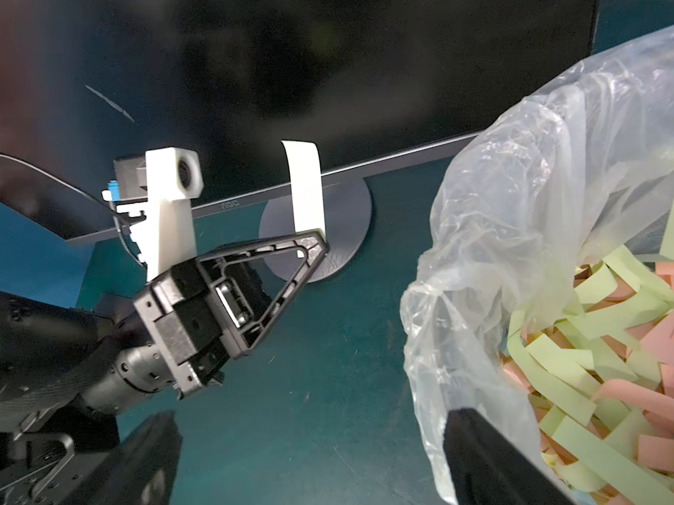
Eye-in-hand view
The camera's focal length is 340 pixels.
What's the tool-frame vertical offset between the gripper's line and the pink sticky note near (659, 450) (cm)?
down by 12.2

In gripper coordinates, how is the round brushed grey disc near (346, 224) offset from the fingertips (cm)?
right by 6.1; down by 11.5; forward by 40.7

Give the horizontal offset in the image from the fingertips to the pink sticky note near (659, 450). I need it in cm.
right by 22.9

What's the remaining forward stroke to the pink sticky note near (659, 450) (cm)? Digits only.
7.9

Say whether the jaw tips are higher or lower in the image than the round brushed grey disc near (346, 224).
lower

